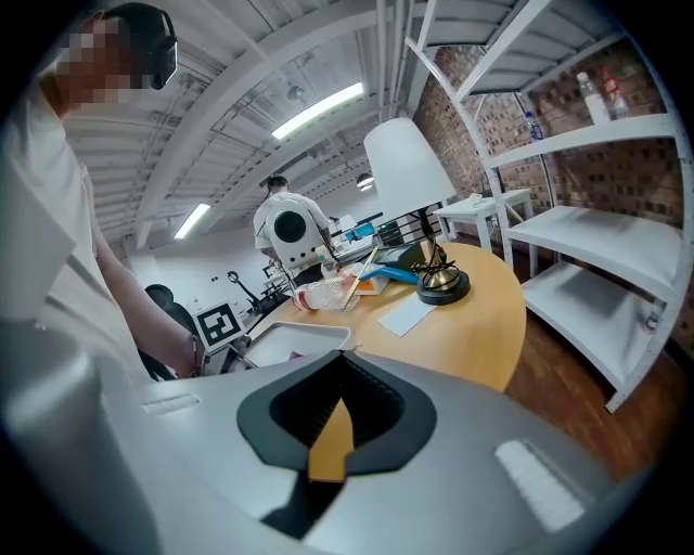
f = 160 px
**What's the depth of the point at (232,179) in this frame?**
Approximately 256.9 centimetres.

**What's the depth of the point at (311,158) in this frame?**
Approximately 308.2 centimetres.

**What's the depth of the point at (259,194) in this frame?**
Approximately 358.2 centimetres.

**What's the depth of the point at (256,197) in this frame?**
Approximately 365.4 centimetres.

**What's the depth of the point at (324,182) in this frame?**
Approximately 446.0 centimetres.

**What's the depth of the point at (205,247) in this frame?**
Approximately 336.1 centimetres.

